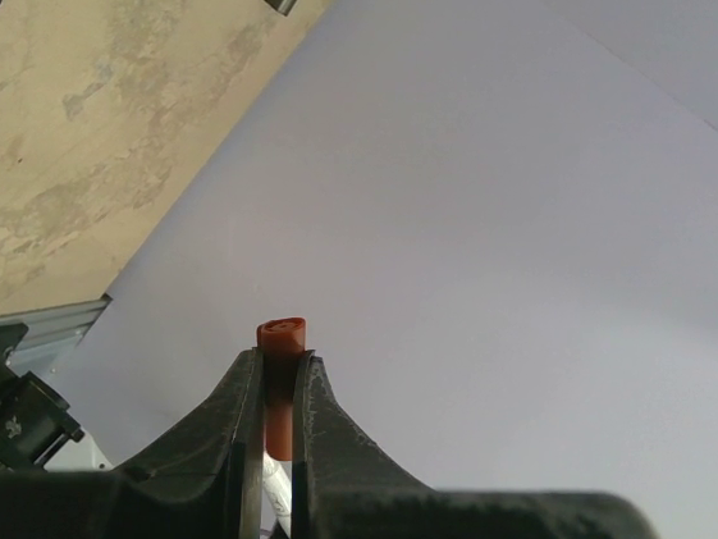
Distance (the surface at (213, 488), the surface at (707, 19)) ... 82.2 centimeters.
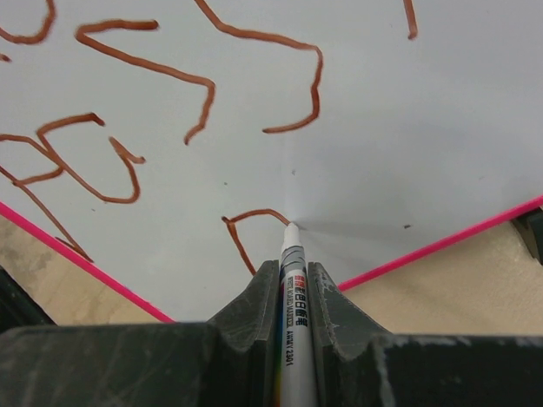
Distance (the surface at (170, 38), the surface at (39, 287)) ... 34.3 centimeters.
